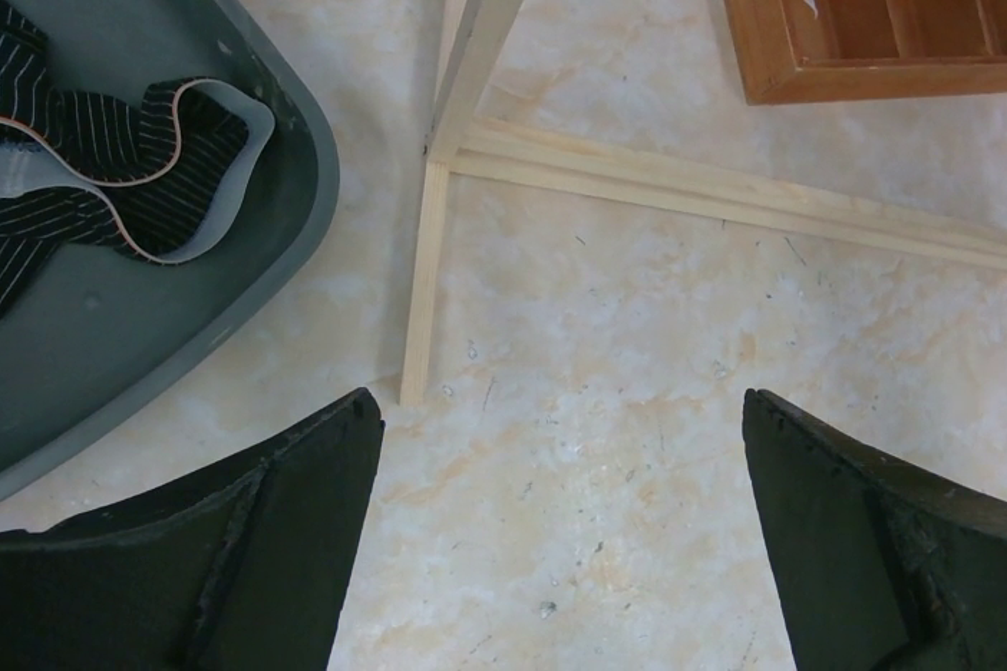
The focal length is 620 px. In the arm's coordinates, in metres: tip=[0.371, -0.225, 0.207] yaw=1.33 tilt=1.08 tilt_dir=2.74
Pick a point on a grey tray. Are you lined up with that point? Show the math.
Grey tray: pixel (114, 326)
Spot straight below the gripper: (457, 427)
Offset right in the picture ≈ -0.161 m
Offset up in the picture ≈ 0.044 m
Picture right, in the arm's axes = (cos(yaw), sin(yaw)) = (cos(1.33), sin(1.33)) = (0.238, 0.971)
Picture up, in the arm's axes = (-sin(yaw), cos(yaw)) = (-0.971, 0.238)
Move = offset right × picture right + offset up × picture up = -0.161 × (0.238, 0.971) + 0.044 × (-0.971, 0.238) = (-0.081, -0.146) m
Target = tip + move = (0.371, -0.225) + (-0.081, -0.146) = (0.290, -0.371) m
Distance to move = √((-0.081)² + (-0.146)²) = 0.167 m
Lined up (within 0.02 m)? 0.167 ≥ 0.02, so no
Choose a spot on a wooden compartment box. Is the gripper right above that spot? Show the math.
Wooden compartment box: pixel (839, 40)
Spot straight below the gripper: (457, 427)
Offset right in the picture ≈ 0.259 m
Offset up in the picture ≈ 0.272 m
Picture right, in the arm's axes = (cos(yaw), sin(yaw)) = (cos(1.33), sin(1.33)) = (0.238, 0.971)
Picture up, in the arm's axes = (-sin(yaw), cos(yaw)) = (-0.971, 0.238)
Move = offset right × picture right + offset up × picture up = 0.259 × (0.238, 0.971) + 0.272 × (-0.971, 0.238) = (-0.202, 0.316) m
Target = tip + move = (0.371, -0.225) + (-0.202, 0.316) = (0.169, 0.091) m
Distance to move = √((-0.202)² + 0.316²) = 0.375 m
Lined up (within 0.02 m)? 0.375 ≥ 0.02, so no
